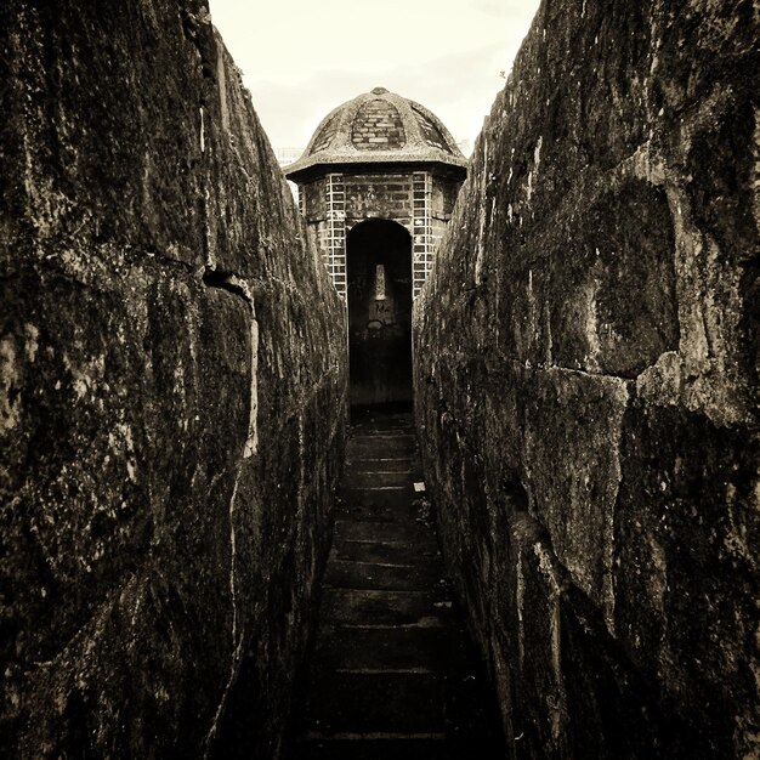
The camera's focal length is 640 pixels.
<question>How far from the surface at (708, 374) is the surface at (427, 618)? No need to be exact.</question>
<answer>around 1.7 m</answer>
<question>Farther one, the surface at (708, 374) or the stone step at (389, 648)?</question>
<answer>the stone step at (389, 648)</answer>
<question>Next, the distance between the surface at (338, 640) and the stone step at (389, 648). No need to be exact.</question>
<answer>around 0.2 m</answer>
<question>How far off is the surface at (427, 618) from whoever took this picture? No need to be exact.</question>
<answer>around 2.8 m</answer>
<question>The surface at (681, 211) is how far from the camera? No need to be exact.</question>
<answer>around 1.7 m</answer>
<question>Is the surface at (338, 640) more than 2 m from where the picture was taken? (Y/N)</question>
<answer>Y</answer>
